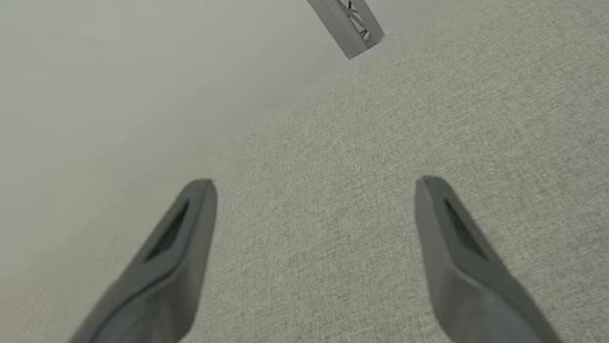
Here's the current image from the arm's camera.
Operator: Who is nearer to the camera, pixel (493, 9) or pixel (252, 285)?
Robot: pixel (252, 285)
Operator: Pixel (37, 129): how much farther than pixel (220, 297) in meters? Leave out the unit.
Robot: 0.534
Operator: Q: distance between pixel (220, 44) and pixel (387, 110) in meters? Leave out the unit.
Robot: 0.468
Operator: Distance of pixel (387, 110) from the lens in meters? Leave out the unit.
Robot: 0.327
